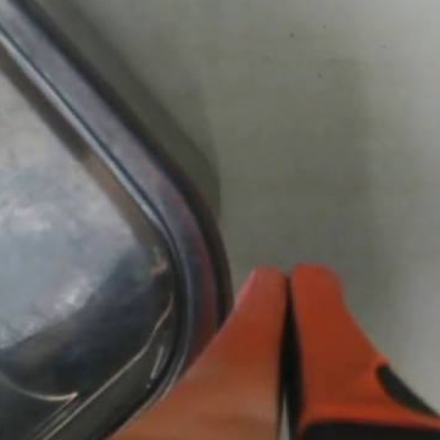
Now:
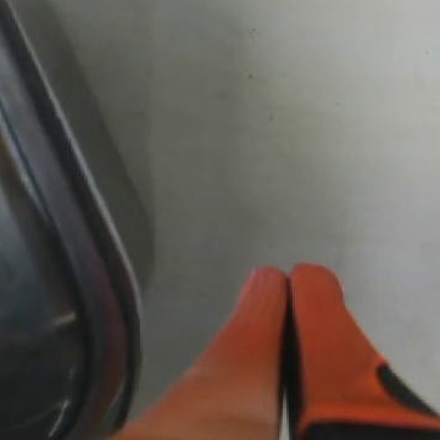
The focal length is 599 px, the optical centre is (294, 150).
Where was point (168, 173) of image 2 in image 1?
[229, 144]
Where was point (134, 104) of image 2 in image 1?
[187, 82]
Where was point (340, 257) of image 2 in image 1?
[413, 206]
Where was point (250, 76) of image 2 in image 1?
[291, 34]
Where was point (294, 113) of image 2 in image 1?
[340, 64]
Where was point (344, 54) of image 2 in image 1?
out of view
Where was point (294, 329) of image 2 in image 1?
on the gripper
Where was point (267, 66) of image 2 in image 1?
[306, 20]
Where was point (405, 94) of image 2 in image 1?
out of view
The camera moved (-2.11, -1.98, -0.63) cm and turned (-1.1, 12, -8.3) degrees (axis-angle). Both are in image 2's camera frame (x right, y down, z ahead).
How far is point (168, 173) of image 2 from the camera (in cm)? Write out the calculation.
In image 1: (229, 144)
Lens distortion: small
Without the rotation = (229, 144) rotated by (1.1, -12, 8.3) degrees = (100, 113)
Shift in x = 100 − 168 = -68 px
Pixels from centre = 100 − 294 = -194 px
Depth = (focal length × move right − pixels from centre × move ahead) ÷ shift = (599 × (-2.11) − (-194) × (-0.63)) ÷ (-68) = (-1263.89 − 122.22) ÷ (-68) = -1386.11 ÷ (-68) = 20.4 cm
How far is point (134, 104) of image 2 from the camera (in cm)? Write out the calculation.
In image 1: (187, 82)
Lens distortion: small
Without the rotation = (187, 82) rotated by (1.1, -12, 8.3) degrees = (63, 41)
Shift in x = 63 − 134 = -71 px
Pixels from centre = 63 − 294 = -231 px
Depth = (focal length × move right − pixels from centre × move ahead) ÷ shift = (599 × (-2.11) − (-231) × (-0.63)) ÷ (-71) = (-1263.89 − 145.53) ÷ (-71) = -1409.42 ÷ (-71) = 19.9 cm
